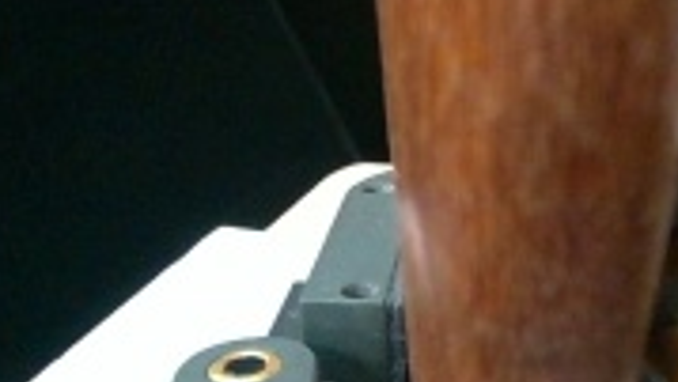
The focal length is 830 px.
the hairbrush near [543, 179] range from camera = 2 inches
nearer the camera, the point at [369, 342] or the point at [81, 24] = the point at [369, 342]
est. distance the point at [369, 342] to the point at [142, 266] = 49 inches
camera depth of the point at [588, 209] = 2 inches
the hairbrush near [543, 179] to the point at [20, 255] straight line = 48 inches
